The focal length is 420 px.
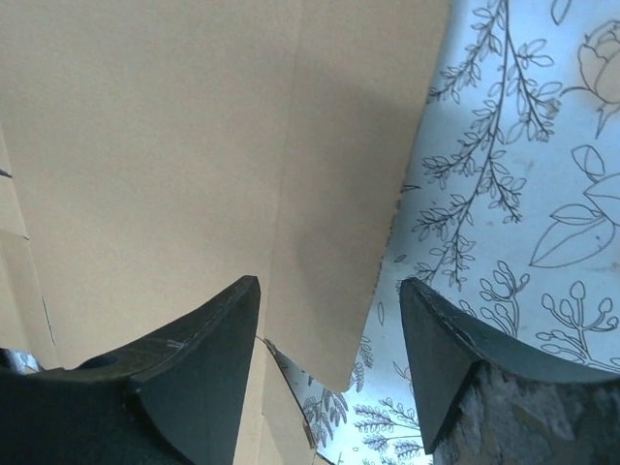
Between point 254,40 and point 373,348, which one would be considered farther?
point 373,348

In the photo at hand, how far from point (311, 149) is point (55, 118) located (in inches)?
7.35

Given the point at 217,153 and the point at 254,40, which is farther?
the point at 217,153

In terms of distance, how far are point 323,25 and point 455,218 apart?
7.8cm

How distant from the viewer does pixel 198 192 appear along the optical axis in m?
0.205

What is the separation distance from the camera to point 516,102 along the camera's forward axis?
0.382 feet

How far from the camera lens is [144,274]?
0.868ft

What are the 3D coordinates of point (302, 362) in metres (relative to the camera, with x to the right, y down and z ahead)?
(-0.003, 0.062, 0.198)

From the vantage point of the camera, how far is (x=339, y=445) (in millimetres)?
218

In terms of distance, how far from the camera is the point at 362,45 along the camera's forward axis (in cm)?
13.3

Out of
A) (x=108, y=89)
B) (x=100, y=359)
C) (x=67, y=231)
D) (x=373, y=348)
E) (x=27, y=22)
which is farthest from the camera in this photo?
(x=67, y=231)

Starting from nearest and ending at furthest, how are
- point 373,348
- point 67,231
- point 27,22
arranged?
point 373,348 → point 27,22 → point 67,231

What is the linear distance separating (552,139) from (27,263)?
415 mm

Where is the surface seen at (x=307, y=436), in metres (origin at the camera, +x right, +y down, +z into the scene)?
(-0.001, 0.110, 0.225)

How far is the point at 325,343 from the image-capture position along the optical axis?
0.184m

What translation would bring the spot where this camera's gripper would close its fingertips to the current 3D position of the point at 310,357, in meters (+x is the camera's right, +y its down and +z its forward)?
(-0.007, 0.038, 0.044)

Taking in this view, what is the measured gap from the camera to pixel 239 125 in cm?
17.5

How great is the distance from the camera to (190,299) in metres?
0.244

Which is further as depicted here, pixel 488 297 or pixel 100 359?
pixel 488 297

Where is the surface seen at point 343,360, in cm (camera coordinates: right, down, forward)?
(1.5, 5.6, 18.0)

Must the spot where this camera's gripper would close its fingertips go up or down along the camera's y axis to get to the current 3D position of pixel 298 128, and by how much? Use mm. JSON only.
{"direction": "up", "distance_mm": 59}

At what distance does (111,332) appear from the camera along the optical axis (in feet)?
1.069

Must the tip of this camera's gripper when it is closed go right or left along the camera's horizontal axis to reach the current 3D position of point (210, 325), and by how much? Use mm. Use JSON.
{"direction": "left", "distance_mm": 31}

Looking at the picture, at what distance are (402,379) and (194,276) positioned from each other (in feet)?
0.406

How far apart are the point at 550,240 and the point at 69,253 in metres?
0.319

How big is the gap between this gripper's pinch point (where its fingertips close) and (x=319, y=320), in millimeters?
38

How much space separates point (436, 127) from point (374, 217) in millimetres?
38
